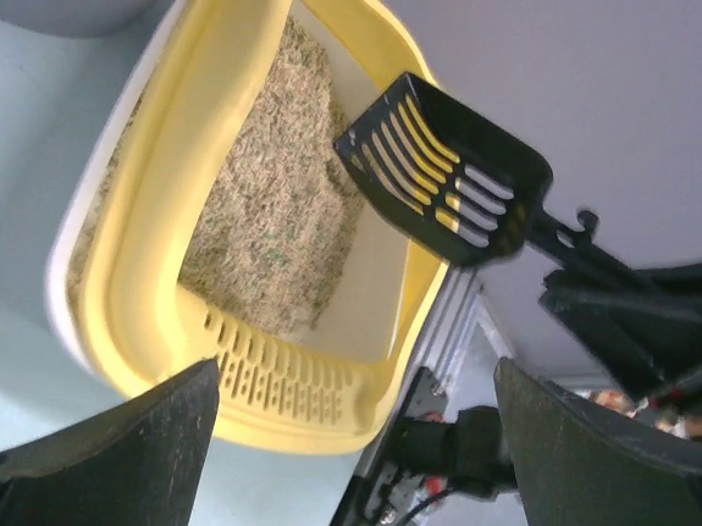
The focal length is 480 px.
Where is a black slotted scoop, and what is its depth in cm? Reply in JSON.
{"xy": [440, 171], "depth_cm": 28.3}
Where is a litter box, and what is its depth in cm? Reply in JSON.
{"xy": [315, 396], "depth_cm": 35.0}
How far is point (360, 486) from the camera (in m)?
0.490
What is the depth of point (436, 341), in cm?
63.8
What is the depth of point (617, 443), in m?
0.076
